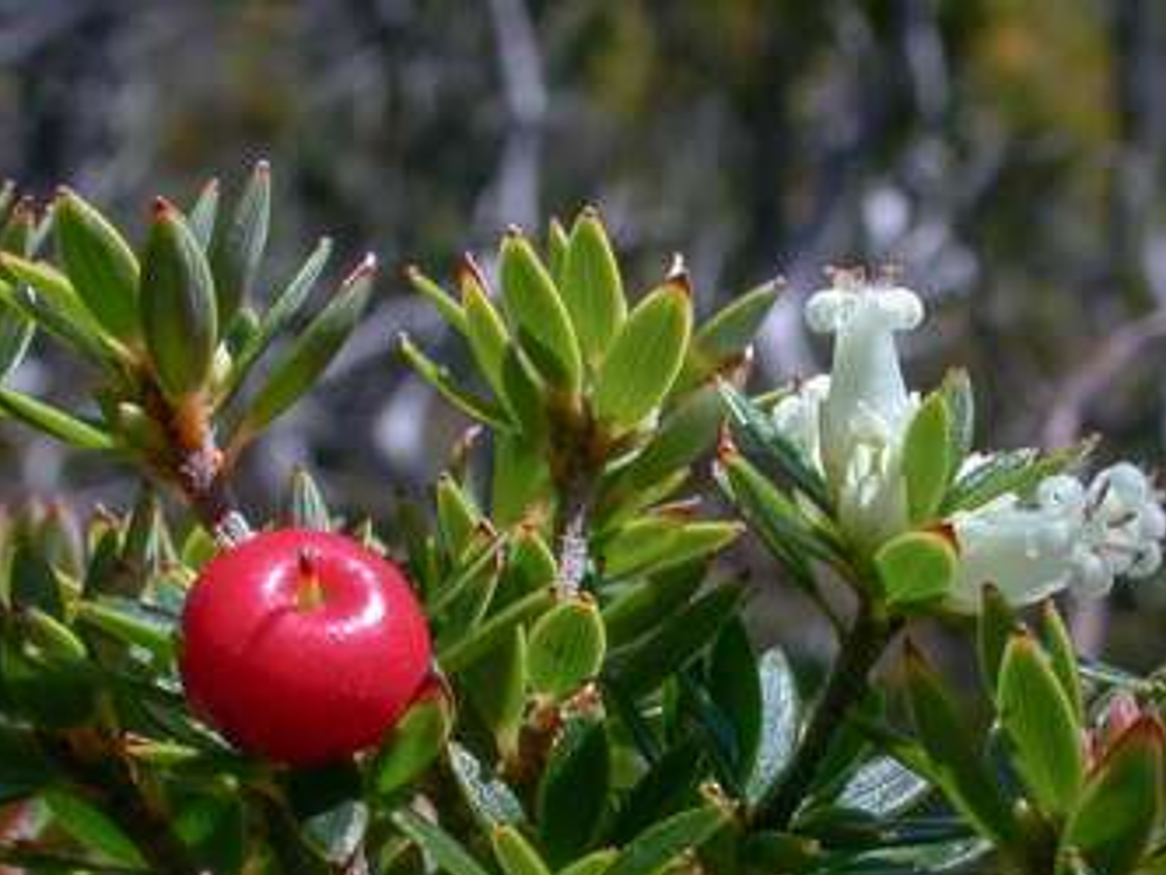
Question: How far does the white flower at (859, 404) extend at its longest? (Unit: inches)
Answer: 0.5 inches.

Question: Distance of the shiny red fruit at (302, 645) relative to the narrow pointed leaf at (176, 302)? (Unit: inches)
Answer: 0.7 inches.

Question: What's the camera depth reading for the narrow pointed leaf at (176, 302)? (Unit: inches)
Answer: 5.3 inches.

